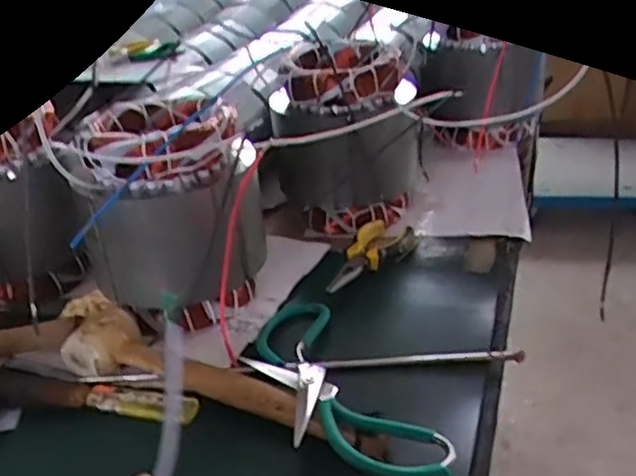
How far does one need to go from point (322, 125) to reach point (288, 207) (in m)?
0.12

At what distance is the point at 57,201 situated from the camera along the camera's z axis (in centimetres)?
61.3

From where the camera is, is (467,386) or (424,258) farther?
(424,258)

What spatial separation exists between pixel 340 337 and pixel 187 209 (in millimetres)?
204

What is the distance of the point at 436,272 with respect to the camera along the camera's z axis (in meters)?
0.65

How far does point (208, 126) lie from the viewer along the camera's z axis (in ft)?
1.71

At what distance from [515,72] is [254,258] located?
426 millimetres

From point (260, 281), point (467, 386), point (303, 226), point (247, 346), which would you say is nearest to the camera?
point (467, 386)

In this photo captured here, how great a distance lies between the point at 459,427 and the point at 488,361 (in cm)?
7.4

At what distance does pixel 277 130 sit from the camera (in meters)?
0.73

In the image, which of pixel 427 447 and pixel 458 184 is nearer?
pixel 427 447

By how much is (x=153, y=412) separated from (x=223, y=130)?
23.0 centimetres

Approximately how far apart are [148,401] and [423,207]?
0.43 m

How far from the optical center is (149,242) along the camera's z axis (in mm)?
553

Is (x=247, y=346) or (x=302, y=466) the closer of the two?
(x=302, y=466)

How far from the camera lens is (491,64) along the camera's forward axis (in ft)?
2.76

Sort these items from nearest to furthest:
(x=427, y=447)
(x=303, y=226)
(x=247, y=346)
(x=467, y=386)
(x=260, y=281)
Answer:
(x=427, y=447), (x=467, y=386), (x=247, y=346), (x=260, y=281), (x=303, y=226)

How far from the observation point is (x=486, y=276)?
2.102 feet

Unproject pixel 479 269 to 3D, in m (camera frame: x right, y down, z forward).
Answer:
(0.160, 0.031, 0.650)

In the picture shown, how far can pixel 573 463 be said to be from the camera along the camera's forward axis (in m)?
1.52

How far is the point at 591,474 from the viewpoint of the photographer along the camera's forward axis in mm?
1473

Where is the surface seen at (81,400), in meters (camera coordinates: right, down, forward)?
(-0.184, 0.127, 0.512)

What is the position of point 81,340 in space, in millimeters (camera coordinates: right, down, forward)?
(-186, 81, 518)
